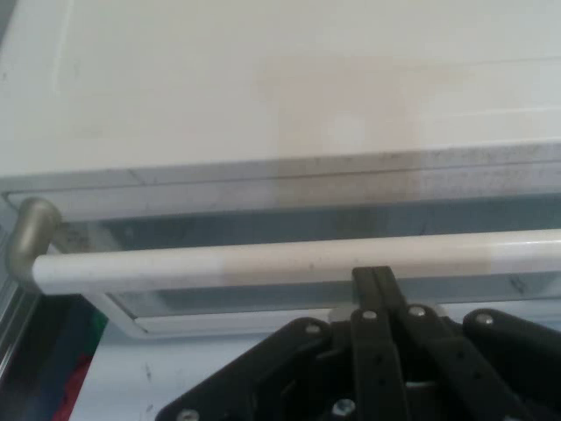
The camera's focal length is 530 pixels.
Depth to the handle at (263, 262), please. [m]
The depth is 0.254 metres.
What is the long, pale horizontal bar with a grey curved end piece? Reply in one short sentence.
It is a handle.
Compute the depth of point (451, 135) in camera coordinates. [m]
About 0.261 metres from the camera.
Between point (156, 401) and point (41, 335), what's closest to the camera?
Point (156, 401).
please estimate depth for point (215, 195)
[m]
0.285 metres.
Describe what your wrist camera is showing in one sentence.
A black gripper is in front of a white, stained appliance-like unit with a long horizontal bar across its front.
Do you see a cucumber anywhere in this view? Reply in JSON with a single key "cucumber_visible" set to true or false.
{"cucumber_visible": false}
